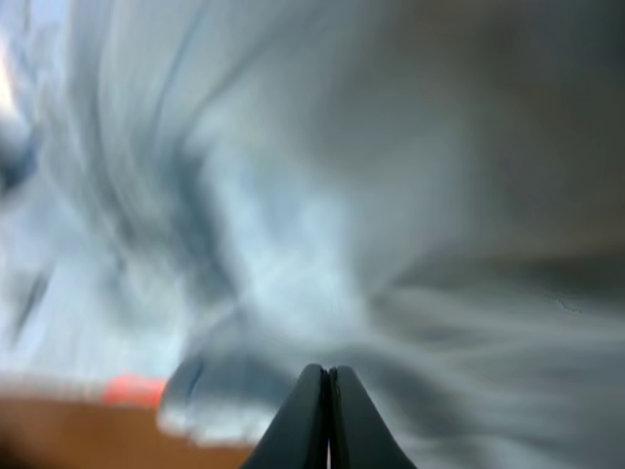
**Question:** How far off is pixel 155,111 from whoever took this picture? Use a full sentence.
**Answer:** The z-distance from the camera to pixel 155,111 is 15 cm.

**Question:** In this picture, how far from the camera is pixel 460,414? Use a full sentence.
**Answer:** The camera sees pixel 460,414 at a depth of 14 cm.

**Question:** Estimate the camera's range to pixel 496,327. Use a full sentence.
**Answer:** The distance between the camera and pixel 496,327 comes out to 12 cm.

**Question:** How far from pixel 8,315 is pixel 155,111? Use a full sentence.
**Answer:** The estimated distance from pixel 8,315 to pixel 155,111 is 22 cm.

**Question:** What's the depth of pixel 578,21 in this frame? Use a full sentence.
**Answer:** From the viewpoint of this photo, pixel 578,21 is 8 cm away.

